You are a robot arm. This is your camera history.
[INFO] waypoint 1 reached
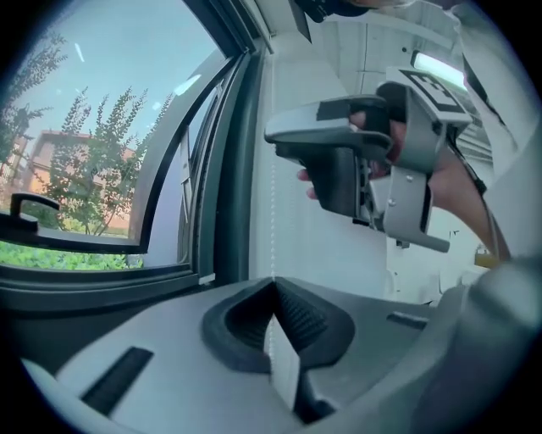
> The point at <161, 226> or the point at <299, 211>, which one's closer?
The point at <299, 211> is the nearer one.
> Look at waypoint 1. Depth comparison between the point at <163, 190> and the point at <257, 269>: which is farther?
The point at <163, 190> is deeper.
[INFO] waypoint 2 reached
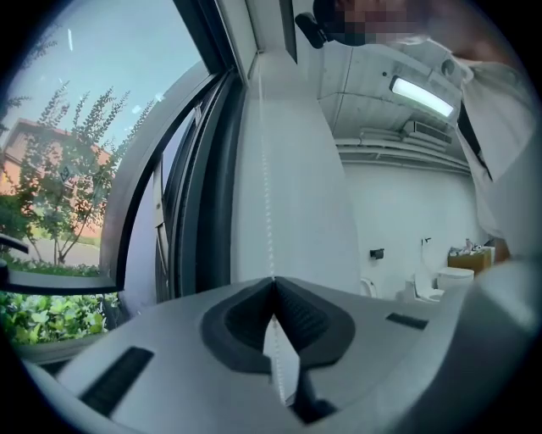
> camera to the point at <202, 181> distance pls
Roughly 0.205 metres.
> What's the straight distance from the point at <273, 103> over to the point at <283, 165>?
I get 0.246 metres.
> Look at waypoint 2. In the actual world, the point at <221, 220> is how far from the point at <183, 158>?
My estimate is 0.198 metres.
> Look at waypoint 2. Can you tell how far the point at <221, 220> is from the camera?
0.210 metres.
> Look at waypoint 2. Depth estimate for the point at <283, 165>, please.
Roughly 0.251 metres.
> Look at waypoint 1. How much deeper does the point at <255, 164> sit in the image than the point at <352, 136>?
The gap is 0.161 metres.
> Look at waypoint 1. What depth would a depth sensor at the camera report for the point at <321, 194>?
0.134 metres or so.
